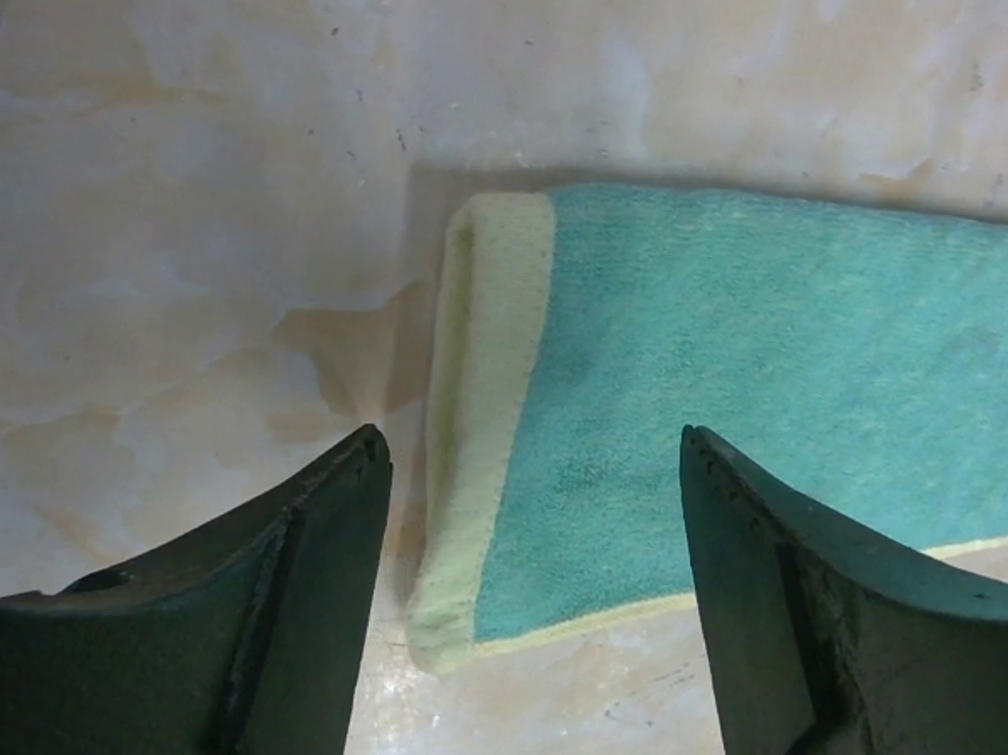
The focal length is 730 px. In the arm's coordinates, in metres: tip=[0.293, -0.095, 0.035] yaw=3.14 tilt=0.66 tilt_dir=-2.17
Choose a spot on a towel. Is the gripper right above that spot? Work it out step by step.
Towel: pixel (965, 372)
Spot straight below the gripper: (508, 419)
Gap right in the image: about 0.158 m
Gap up in the image: about -0.015 m, ignoring height (the point only appears above the landing spot because of the viewpoint)
Image right, in the arm's axes = (cos(yaw), sin(yaw)) = (cos(3.14), sin(3.14)) = (-1.000, 0.002)
Image up, in the arm's axes = (-sin(yaw), cos(yaw)) = (-0.002, -1.000)
Move = gap right * image right + gap up * image up = 0.158 * (-1.000, 0.002) + (-0.015) * (-0.002, -1.000) = (-0.158, 0.015) m
Target = tip + move = (0.293, -0.095) + (-0.158, 0.015) = (0.135, -0.080) m
Distance to move = sqrt((-0.158)^2 + 0.015^2) = 0.159 m
Lined up (within 0.02 m)? 0.159 >= 0.02, so no
